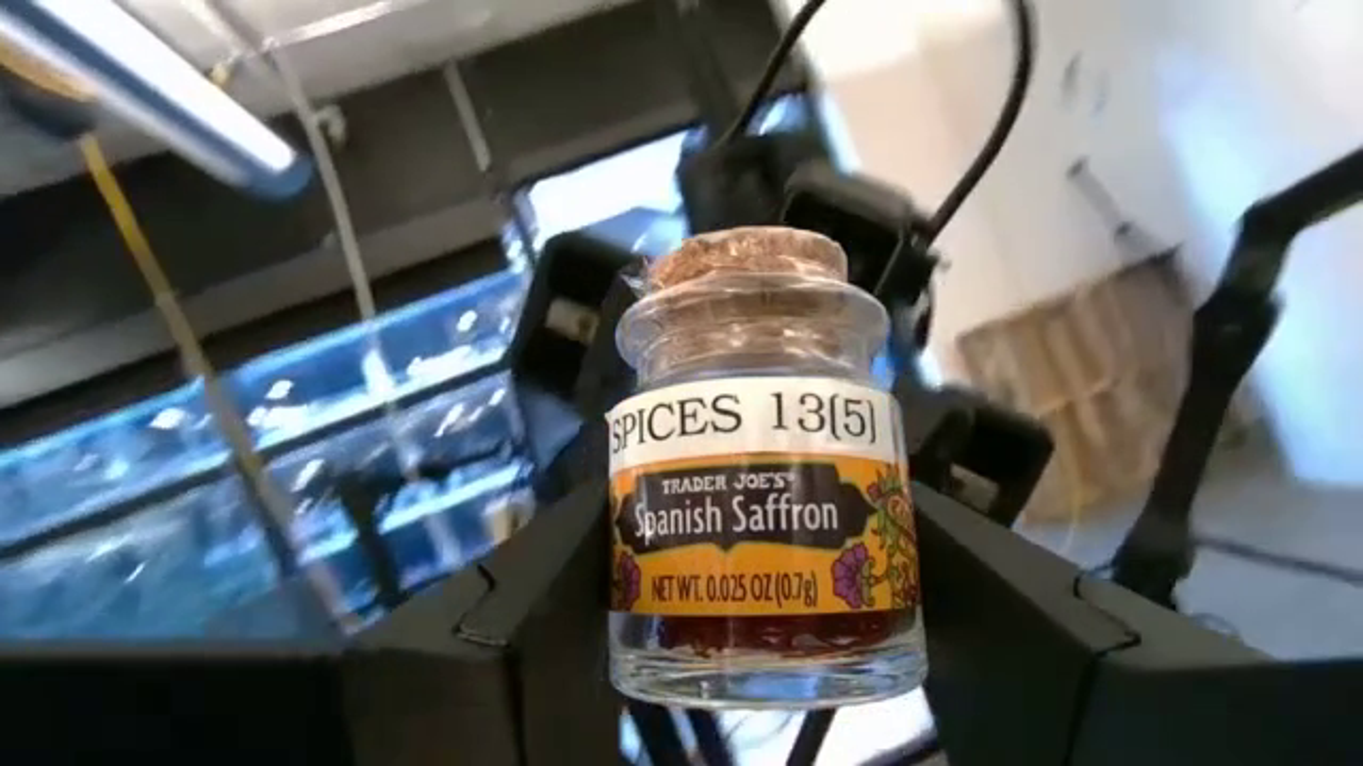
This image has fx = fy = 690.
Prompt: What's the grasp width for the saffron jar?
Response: ~4.0 cm

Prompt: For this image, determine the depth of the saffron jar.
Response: ~8.3 cm

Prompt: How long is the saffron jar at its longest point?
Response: ~6.2 cm

